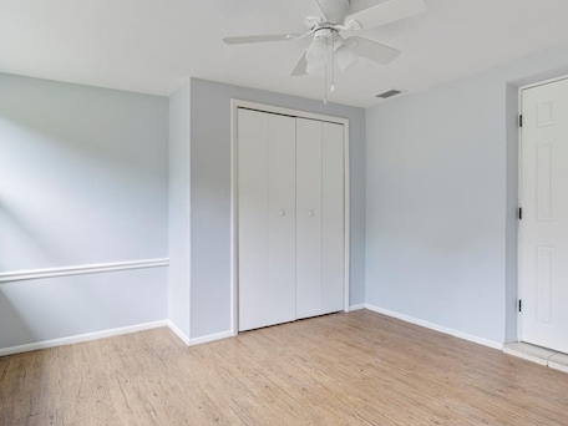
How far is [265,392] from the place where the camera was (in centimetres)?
265

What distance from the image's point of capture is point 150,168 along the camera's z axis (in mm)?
4212

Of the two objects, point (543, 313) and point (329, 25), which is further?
point (543, 313)

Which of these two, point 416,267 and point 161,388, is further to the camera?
point 416,267

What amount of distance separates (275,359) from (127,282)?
1.82 metres

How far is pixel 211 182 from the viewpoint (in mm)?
3759

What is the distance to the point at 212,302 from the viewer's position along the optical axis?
376 centimetres

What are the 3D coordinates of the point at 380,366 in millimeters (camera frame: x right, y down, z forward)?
(771, 1222, 2957)

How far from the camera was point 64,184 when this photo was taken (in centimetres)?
385

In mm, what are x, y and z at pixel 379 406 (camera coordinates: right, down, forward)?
(610, 1235, 2366)

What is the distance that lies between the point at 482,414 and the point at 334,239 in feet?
8.36

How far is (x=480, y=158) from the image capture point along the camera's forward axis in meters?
3.31

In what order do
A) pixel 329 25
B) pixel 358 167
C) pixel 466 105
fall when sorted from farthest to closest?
pixel 358 167 > pixel 466 105 > pixel 329 25

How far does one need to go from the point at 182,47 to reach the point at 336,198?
7.52ft

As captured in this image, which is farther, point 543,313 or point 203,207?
point 203,207

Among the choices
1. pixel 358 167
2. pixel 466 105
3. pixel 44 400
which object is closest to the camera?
pixel 44 400

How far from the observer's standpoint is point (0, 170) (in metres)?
3.64

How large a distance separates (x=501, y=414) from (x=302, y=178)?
286 centimetres

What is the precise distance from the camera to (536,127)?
3039 mm

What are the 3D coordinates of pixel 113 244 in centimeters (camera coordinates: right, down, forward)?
(-167, 32, 407)

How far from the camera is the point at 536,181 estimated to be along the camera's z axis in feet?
9.97

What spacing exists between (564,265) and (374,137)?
248cm

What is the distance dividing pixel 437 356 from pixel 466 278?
0.80m
